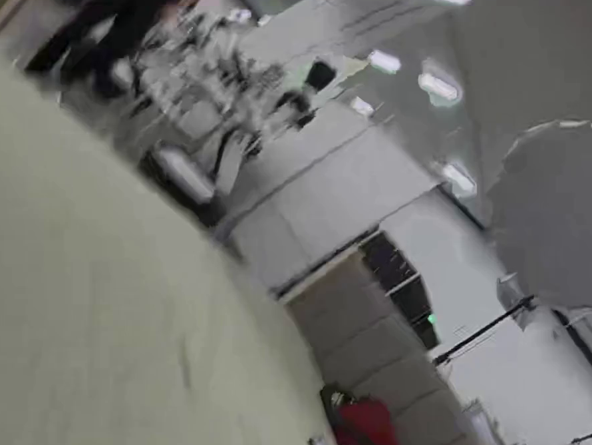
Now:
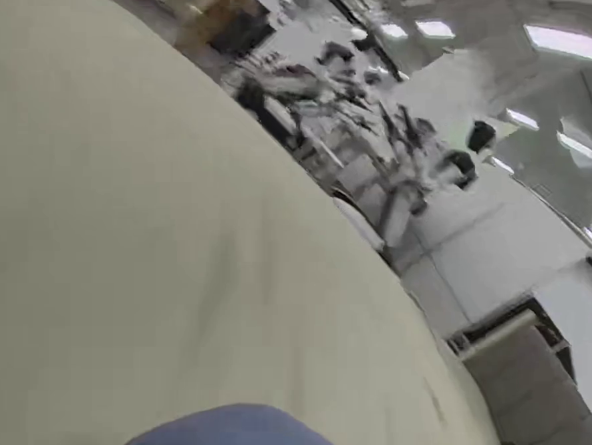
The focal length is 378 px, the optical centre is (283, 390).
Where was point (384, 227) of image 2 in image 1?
[216, 175]
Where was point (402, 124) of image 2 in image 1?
[233, 68]
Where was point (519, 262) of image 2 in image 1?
[363, 198]
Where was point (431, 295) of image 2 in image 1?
[271, 238]
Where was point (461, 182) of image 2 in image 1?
[299, 123]
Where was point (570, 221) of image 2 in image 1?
[421, 156]
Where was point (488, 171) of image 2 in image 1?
[331, 110]
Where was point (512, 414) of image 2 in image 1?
[336, 353]
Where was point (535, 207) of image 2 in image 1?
[380, 145]
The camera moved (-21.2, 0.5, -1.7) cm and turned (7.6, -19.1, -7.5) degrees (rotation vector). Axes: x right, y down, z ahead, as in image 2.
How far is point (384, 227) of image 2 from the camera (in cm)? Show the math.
Same point in image 1: (216, 175)
Lens distortion: too large to triangulate
Depth: about 256.9 cm
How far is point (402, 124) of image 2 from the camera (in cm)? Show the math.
Same point in image 1: (233, 68)
Lens distortion: too large to triangulate
Depth: about 196.4 cm
